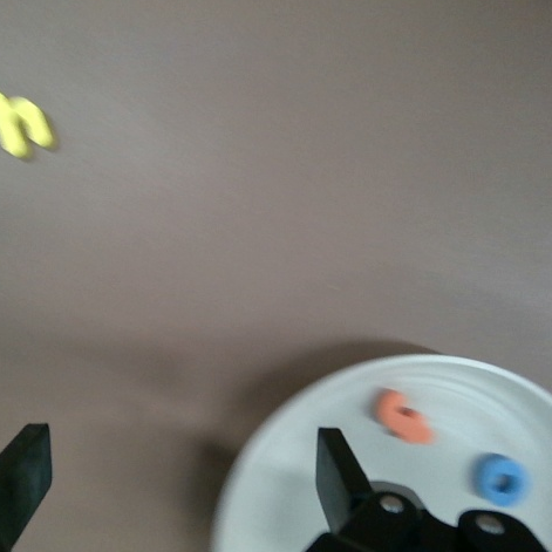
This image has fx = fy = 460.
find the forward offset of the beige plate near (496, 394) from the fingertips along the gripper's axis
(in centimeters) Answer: 5.9cm
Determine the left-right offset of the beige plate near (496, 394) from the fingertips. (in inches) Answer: 5.9in right
